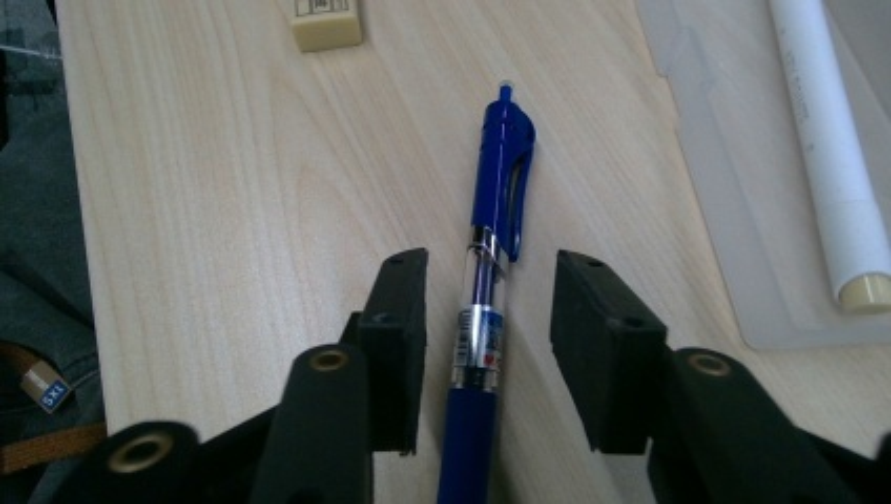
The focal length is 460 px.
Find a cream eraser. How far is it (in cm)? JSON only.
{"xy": [326, 26], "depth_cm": 15.5}
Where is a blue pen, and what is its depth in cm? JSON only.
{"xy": [509, 131], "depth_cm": 13.6}
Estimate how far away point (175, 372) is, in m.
0.12
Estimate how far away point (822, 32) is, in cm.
14.3
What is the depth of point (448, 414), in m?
0.11
